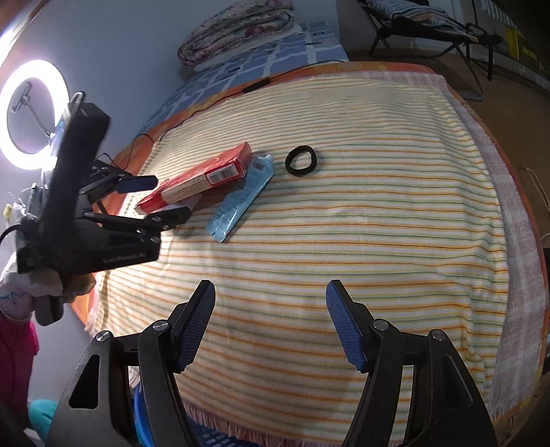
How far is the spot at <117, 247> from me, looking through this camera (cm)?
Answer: Estimated at 11.7 cm.
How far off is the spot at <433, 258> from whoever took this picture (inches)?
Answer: It's 5.1 in away.
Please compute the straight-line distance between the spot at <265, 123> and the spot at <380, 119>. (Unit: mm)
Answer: It comes to 164 mm.
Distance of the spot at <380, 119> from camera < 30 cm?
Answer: Yep
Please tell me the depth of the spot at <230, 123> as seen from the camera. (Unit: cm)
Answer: I'd estimate 32.6 cm.
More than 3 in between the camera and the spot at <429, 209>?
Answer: Yep
